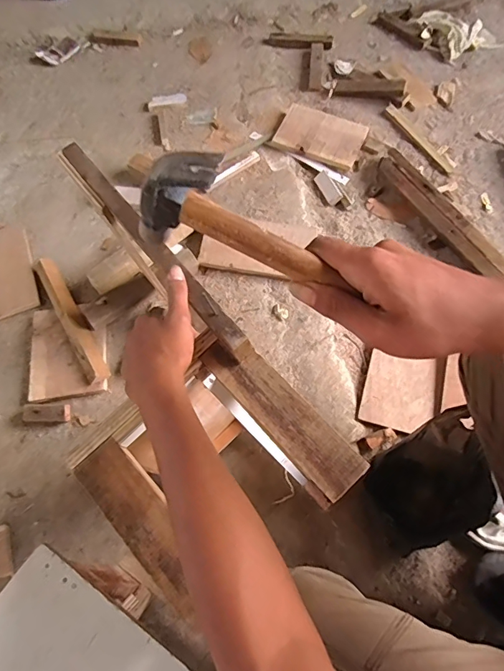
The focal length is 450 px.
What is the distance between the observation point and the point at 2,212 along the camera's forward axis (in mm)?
1044

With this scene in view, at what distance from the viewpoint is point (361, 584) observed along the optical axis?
25.77 inches

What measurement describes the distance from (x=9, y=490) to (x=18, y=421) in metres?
0.121

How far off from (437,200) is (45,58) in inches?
45.50

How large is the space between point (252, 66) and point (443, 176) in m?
0.607

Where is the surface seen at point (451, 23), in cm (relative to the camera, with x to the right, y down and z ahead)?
(53.0, -82.8, 125.5)

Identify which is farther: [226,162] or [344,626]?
[226,162]

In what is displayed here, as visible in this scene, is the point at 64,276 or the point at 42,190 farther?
the point at 42,190

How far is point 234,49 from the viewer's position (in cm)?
129.0

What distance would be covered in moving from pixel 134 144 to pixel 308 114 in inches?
16.96

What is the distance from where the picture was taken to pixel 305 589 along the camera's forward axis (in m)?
0.385

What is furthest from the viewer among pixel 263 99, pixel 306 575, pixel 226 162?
pixel 263 99

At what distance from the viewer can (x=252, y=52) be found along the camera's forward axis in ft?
4.231

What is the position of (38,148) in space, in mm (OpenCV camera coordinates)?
(-541, -472, 1156)

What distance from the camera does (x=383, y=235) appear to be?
99.3 centimetres

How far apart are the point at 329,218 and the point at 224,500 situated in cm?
81.5

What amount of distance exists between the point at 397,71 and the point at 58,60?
3.102ft

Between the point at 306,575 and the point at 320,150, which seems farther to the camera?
the point at 320,150

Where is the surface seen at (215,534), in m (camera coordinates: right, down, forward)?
(-0.026, 0.142, 0.312)

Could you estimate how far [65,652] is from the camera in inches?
16.57

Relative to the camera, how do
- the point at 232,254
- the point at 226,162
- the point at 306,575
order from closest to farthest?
the point at 306,575 < the point at 232,254 < the point at 226,162

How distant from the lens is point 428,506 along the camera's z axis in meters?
0.667

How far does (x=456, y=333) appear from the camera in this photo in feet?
0.930
